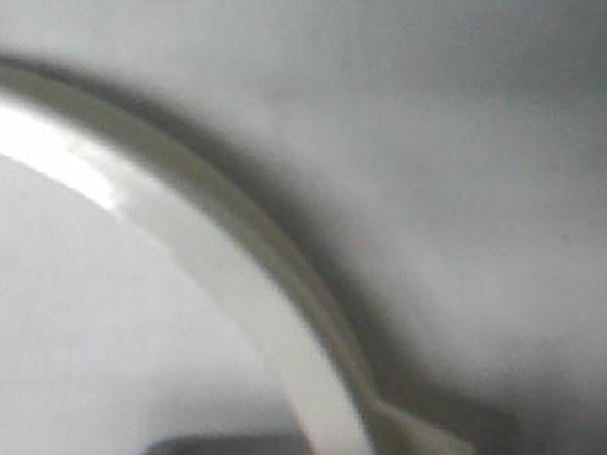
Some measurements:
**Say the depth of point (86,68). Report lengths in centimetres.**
~12.2 centimetres

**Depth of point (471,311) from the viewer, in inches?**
~4.8 inches

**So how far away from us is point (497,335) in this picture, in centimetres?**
~12.3 centimetres

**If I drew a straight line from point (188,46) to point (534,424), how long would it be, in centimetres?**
~6.5 centimetres

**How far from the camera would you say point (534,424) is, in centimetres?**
~12.4 centimetres

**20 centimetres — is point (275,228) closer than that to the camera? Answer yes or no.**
yes

